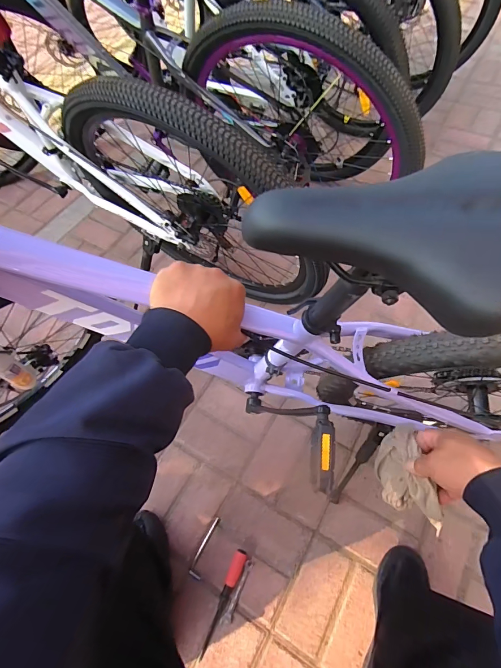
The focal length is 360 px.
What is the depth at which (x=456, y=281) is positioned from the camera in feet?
0.793

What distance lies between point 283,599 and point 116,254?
3.435ft

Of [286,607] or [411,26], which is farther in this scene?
[411,26]

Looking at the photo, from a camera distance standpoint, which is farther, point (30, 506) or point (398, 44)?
point (398, 44)

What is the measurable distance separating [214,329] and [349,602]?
2.271 feet

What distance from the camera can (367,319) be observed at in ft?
3.454

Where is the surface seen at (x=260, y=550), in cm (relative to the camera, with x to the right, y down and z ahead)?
(2.3, 46.8, 78.2)

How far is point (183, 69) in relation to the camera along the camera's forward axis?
31.87 inches

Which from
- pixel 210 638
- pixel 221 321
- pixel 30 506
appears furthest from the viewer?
pixel 210 638

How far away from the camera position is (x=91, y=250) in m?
1.226

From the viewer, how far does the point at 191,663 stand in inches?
26.83

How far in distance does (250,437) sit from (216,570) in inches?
11.27

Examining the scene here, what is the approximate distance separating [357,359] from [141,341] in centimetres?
28.9

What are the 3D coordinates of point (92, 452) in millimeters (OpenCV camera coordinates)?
(-113, 85, 257)

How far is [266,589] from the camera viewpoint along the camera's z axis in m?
0.744

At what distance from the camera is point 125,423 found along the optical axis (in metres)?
0.277

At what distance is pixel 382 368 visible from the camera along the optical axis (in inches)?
19.85

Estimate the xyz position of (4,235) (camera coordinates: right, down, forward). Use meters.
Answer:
(-0.240, -0.096, 0.353)

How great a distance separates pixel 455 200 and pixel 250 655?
2.770ft

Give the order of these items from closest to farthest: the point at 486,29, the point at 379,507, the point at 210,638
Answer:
the point at 210,638, the point at 379,507, the point at 486,29

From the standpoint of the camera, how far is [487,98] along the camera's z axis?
1453 millimetres

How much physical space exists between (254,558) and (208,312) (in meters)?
0.646

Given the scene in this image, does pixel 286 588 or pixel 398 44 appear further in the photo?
pixel 398 44
